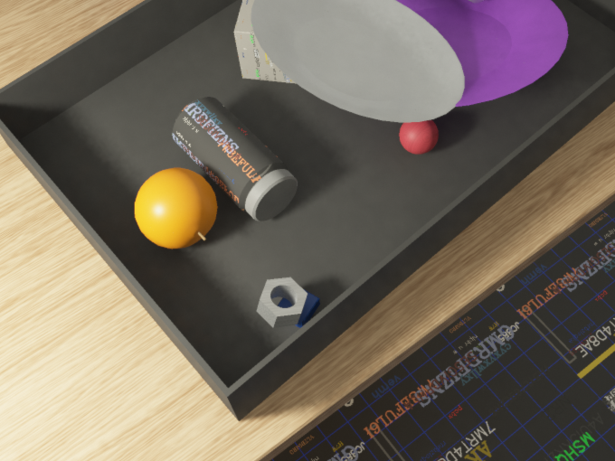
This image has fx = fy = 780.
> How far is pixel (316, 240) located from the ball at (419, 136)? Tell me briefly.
0.147 m
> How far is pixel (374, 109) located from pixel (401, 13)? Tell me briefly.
0.176 m
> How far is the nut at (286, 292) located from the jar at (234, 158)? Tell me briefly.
0.139 m
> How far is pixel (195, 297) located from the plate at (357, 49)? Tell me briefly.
0.295 m
